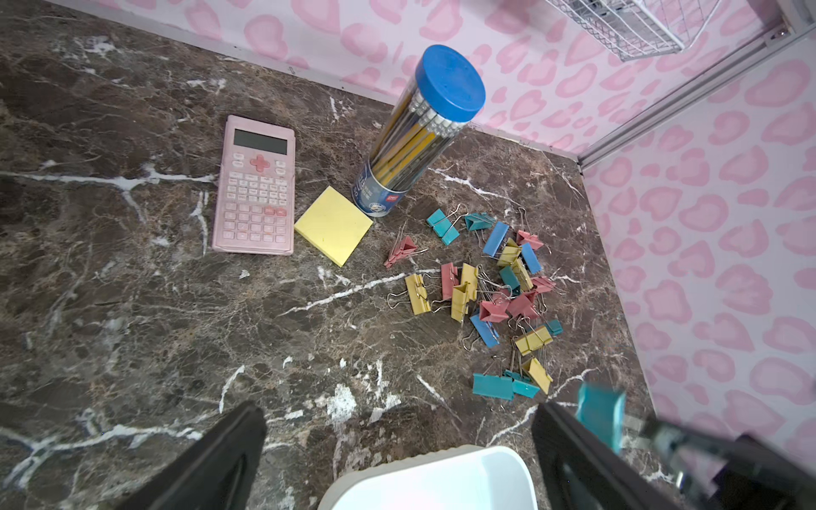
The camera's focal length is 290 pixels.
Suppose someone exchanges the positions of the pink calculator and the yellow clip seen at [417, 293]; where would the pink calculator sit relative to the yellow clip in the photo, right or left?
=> right
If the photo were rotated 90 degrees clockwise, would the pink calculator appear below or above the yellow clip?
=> above
